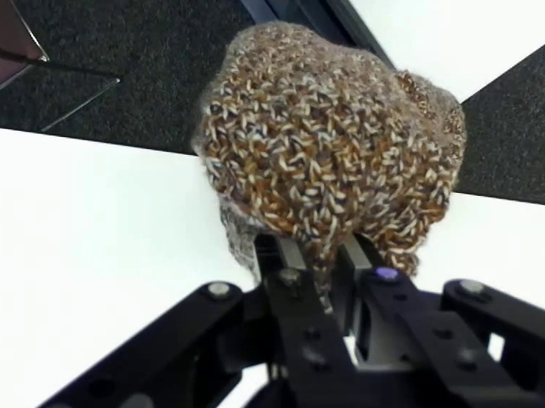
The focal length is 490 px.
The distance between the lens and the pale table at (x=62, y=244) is 0.568 m.
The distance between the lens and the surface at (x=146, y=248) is 0.576 m.
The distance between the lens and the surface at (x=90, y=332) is 0.589 m.
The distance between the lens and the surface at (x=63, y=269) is 0.573 m.
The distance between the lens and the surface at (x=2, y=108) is 1.231 m.
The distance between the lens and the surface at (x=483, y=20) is 0.546 m.
